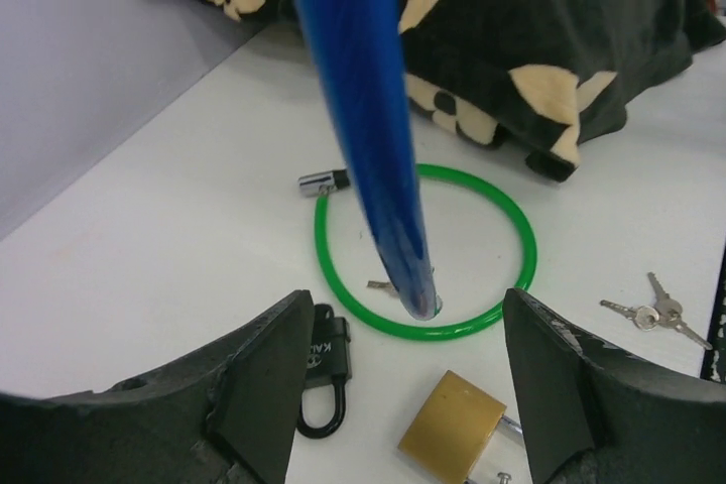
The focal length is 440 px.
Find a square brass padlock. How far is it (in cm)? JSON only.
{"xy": [447, 436], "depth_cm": 29.8}
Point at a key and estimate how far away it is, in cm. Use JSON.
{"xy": [643, 315], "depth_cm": 34.5}
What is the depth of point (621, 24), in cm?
40.7
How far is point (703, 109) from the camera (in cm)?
47.5
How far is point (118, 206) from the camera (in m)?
0.509
